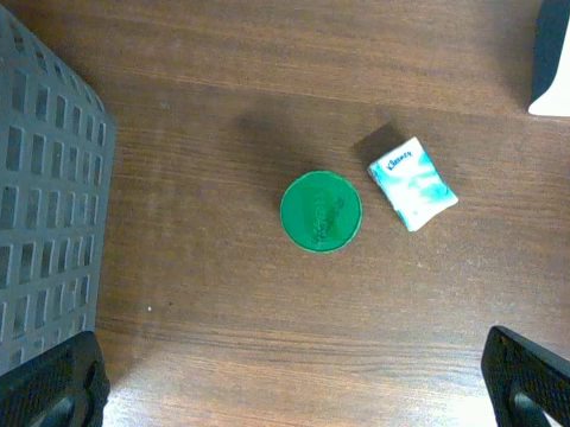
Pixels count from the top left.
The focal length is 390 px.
Input: Would the green-lidded jar @ (322, 208) go between two walls 0.1m apart?
Output: Yes
Input: Find the distance between the green-lidded jar @ (322, 208) and the camera. I need it in m. Number only.
Output: 0.311
